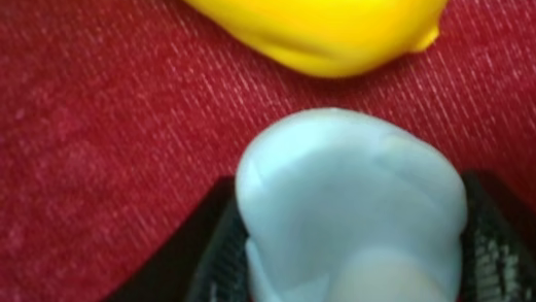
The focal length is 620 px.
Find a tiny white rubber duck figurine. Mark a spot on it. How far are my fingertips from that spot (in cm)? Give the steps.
Where the fingertips would meet: at (352, 221), depth: about 12.0 cm
Tiny white rubber duck figurine: at (353, 207), depth: about 10.5 cm
Ahead = object depth - fingertip depth = 10.5 - 12.0 = -1.5 cm
Right of the fingertips: about 0.0 cm
Down from the fingertips: about -0.6 cm
Straight-line distance = sqrt(ahead^2 + right^2 + down^2) = sqrt((-1.5)^2 + 0.0^2 + (-0.6)^2) = 1.6 cm
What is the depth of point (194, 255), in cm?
8.8
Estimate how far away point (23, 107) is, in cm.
15.5
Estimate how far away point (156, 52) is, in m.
0.150
